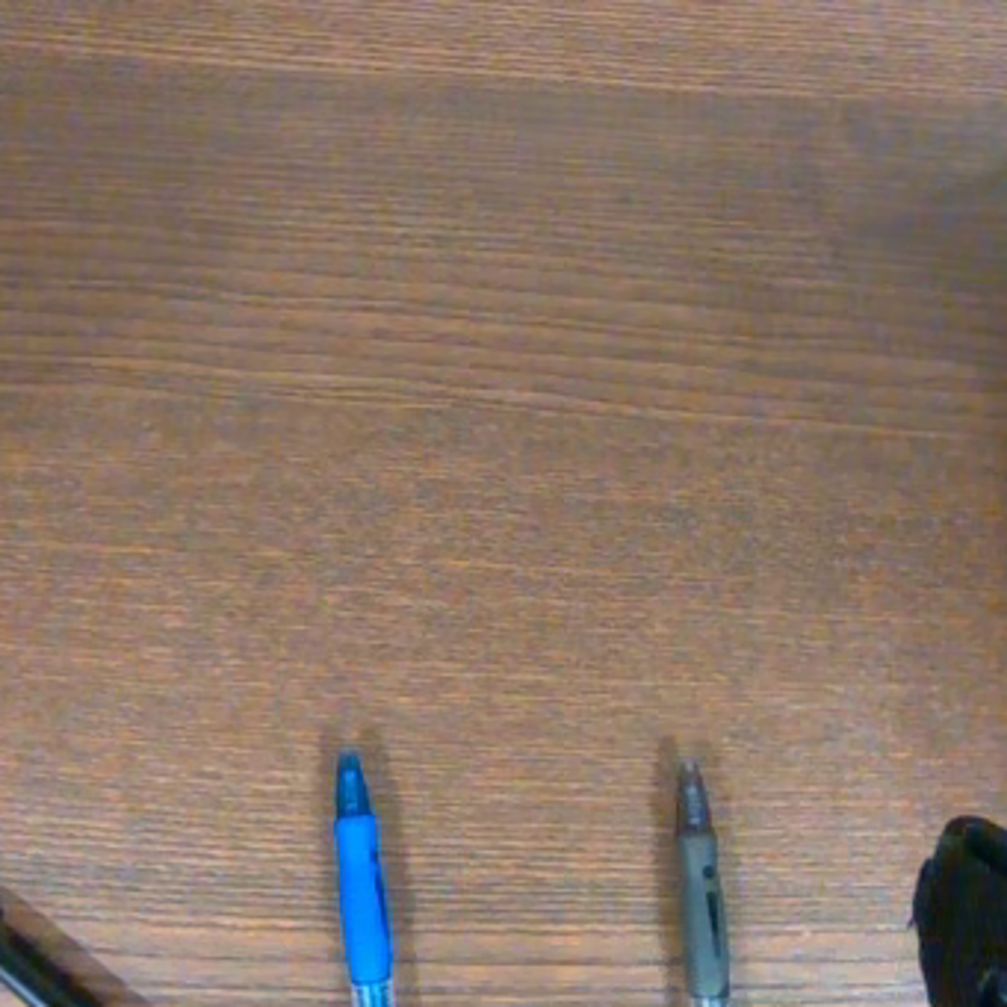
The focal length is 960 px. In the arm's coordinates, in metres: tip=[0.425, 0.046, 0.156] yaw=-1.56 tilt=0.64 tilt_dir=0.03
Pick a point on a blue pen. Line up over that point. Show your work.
Blue pen: pixel (355, 828)
Spot straight below the gripper: (477, 772)
Offset right in the picture ≈ -0.031 m
Offset up in the picture ≈ -0.014 m
Picture right, in the arm's axes = (cos(yaw), sin(yaw)) = (cos(-1.56), sin(-1.56)) = (0.011, -1.000)
Picture up, in the arm's axes = (-sin(yaw), cos(yaw)) = (1.000, 0.011)
Move = offset right × picture right + offset up × picture up = -0.031 × (0.011, -1.000) + (-0.014) × (1.000, 0.011) = (-0.014, 0.031) m
Target = tip + move = (0.425, 0.046) + (-0.014, 0.031) = (0.411, 0.077) m
Distance to move = √((-0.014)² + 0.031²) = 0.034 m
Lined up before moving (within 0.02 m)? 0.034 ≥ 0.02, so no
